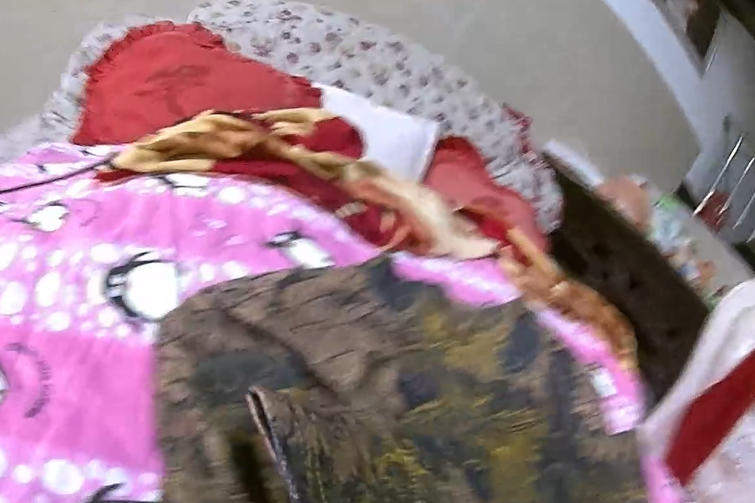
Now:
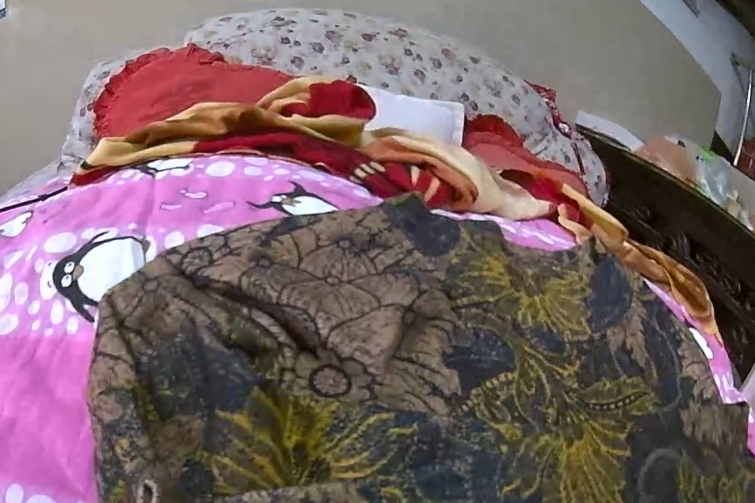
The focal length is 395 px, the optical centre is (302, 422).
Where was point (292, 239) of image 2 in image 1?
[298, 289]
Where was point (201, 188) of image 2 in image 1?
[218, 215]
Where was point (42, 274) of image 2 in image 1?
[89, 280]
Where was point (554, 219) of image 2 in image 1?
[495, 260]
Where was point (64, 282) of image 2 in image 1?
[112, 292]
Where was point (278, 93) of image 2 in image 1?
[282, 115]
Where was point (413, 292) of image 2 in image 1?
[378, 339]
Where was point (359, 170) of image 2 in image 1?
[343, 209]
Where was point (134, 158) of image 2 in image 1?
[156, 168]
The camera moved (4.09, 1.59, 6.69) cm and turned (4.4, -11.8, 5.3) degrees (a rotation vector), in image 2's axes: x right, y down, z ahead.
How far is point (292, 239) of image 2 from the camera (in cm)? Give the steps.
Same point in image 1: (298, 289)
Lens distortion: too large to triangulate
Depth ≈ 15.7 cm
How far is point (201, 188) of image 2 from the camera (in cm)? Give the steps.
Same point in image 1: (218, 215)
Lens distortion: too large to triangulate
Depth ≈ 19.8 cm
